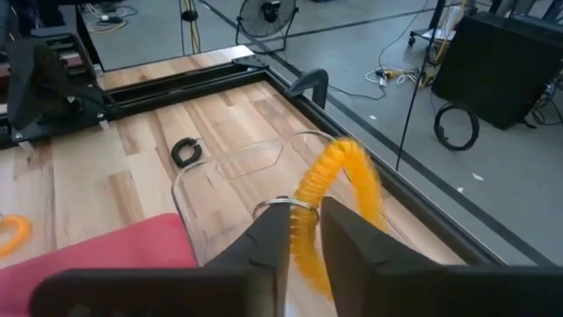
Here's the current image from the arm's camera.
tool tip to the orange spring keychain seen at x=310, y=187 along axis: 6mm
